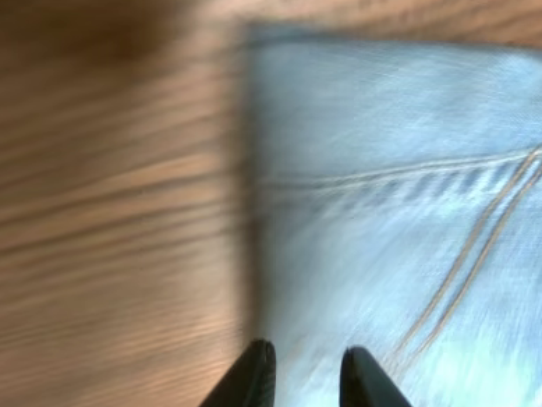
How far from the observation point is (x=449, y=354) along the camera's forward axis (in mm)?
218

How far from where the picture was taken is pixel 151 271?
0.539ft

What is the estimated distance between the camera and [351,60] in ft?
0.463

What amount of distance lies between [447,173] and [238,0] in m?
0.098

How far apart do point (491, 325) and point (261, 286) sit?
0.399 ft

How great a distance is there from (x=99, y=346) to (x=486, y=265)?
165 mm

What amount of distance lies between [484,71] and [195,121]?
10.0cm

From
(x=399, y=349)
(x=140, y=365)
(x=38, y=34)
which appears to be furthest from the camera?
(x=399, y=349)

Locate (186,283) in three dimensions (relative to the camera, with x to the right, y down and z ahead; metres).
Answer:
(-0.031, 0.029, 0.170)

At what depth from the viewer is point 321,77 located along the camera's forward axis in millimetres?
142

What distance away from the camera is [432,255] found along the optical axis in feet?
0.615

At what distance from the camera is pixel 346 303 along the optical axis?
19.1 cm

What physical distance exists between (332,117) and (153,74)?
57 mm

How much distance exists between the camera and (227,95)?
140 millimetres

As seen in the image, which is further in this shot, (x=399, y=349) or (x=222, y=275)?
(x=399, y=349)

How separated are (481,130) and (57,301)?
0.537 ft

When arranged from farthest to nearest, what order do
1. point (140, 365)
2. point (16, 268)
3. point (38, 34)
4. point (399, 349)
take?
point (399, 349) → point (140, 365) → point (16, 268) → point (38, 34)

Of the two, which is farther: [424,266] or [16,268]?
[424,266]

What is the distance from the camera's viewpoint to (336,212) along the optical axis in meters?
0.168

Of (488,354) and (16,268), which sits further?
(488,354)

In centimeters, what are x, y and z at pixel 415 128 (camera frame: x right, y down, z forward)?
(5.2, -2.7, 15.7)

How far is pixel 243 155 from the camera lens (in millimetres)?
150

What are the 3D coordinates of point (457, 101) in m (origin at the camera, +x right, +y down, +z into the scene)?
(0.066, -0.036, 0.155)
